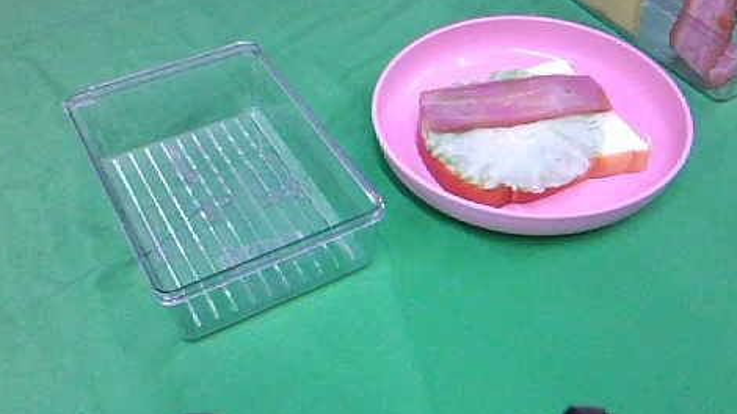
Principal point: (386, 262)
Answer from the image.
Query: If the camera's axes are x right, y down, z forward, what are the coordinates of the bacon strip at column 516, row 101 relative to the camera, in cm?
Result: [8.8, -10.8, 52.0]
